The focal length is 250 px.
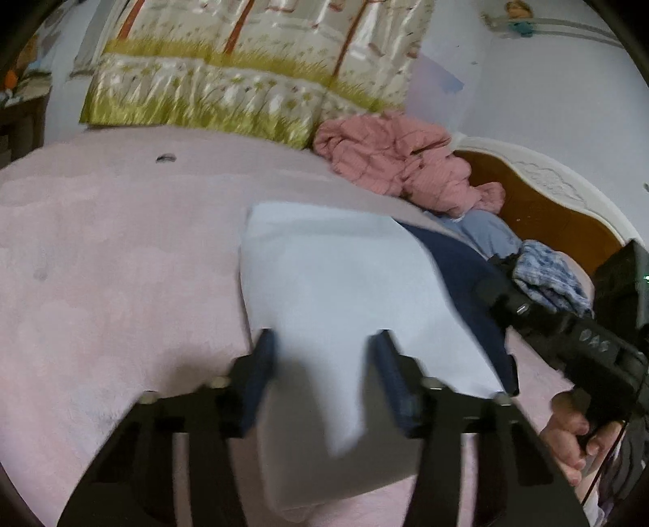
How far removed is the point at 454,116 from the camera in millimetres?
1186

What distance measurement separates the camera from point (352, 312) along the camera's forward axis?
0.14 metres

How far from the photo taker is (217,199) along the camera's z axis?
1.255 feet

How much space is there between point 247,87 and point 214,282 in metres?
1.02

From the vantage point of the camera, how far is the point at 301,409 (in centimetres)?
10.2

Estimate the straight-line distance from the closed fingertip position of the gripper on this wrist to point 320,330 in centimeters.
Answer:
0.8

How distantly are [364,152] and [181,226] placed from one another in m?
0.82

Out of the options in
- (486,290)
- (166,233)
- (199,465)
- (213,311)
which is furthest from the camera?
(166,233)

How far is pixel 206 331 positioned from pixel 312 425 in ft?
0.40

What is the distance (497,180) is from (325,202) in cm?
102.5

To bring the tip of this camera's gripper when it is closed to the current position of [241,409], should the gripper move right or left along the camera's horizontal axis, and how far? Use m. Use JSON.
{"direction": "left", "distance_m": 0.025}

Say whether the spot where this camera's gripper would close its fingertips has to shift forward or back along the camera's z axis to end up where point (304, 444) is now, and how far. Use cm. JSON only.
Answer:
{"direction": "back", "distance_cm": 3.6}

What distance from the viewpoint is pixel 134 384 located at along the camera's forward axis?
0.12 meters

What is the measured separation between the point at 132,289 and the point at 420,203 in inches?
35.38

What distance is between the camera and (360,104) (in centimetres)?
102.0

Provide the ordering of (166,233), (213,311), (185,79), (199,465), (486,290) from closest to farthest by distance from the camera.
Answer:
(199,465)
(486,290)
(213,311)
(166,233)
(185,79)

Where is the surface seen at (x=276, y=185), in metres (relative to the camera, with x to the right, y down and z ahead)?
(-0.106, -0.190, 0.531)

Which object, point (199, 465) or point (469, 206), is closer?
point (199, 465)

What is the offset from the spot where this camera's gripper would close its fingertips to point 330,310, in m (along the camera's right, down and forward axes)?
(0.004, -0.013, 0.003)

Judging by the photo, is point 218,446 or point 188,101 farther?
point 188,101

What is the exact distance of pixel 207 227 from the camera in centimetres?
30.6

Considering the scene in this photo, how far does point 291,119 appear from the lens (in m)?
0.94

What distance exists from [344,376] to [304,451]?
0.04 meters

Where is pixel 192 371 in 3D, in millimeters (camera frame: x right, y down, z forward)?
(-92, 70, 147)

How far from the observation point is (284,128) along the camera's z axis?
3.192 feet

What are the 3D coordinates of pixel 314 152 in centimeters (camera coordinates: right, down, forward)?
(-3.8, -53.0, 103.2)

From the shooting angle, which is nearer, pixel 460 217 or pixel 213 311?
pixel 213 311
